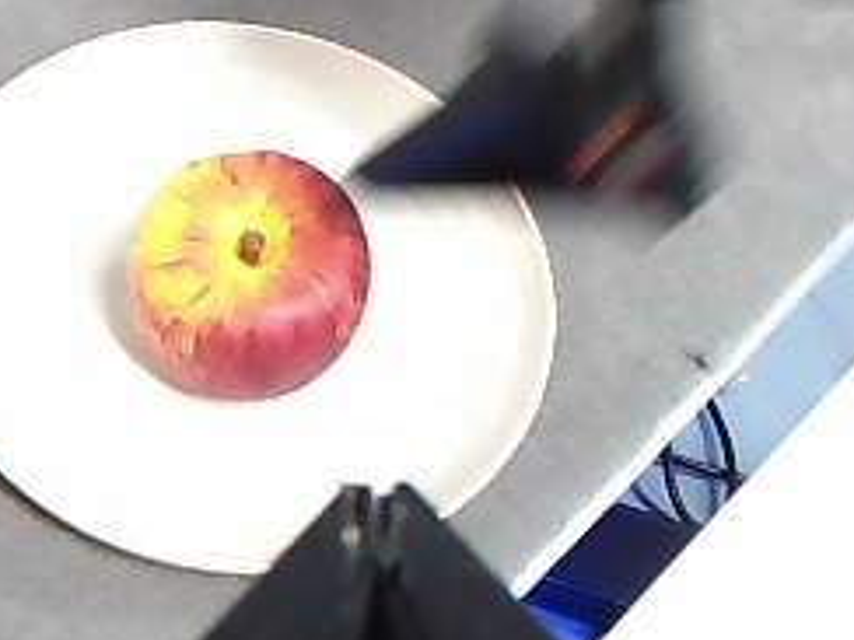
Want the plate seen at 197,484 farther from the image centre? Push it from which side, left or right? Format: JSON
=> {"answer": "right"}
If this photo were printed and then turned round through a full circle, which side would the plate seen at 197,484 be on, left or right? Format: JSON
=> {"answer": "left"}
